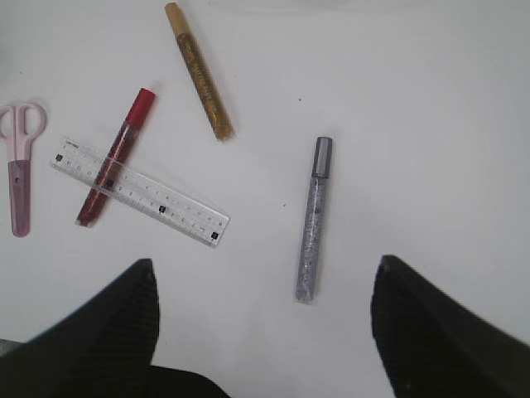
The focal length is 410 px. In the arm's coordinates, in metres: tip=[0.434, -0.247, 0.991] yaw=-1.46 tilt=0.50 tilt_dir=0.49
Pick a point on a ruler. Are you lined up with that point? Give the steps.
Ruler: at (137, 191)
Spot straight below the gripper: (307, 224)
Gap right in the image ≈ -0.145 m
Gap up in the image ≈ 0.026 m
Image right, in the arm's axes = (cos(yaw), sin(yaw)) = (cos(-1.46), sin(-1.46)) = (0.111, -0.994)
Image up, in the arm's axes = (-sin(yaw), cos(yaw)) = (0.994, 0.111)
Move = gap right × image right + gap up × image up = -0.145 × (0.111, -0.994) + 0.026 × (0.994, 0.111) = (0.010, 0.147) m
Target = tip + move = (0.434, -0.247) + (0.010, 0.147) = (0.444, -0.100) m
Distance to move = √(0.010² + 0.147²) = 0.147 m
Lined up (within 0.02 m)? 0.147 ≥ 0.02, so no
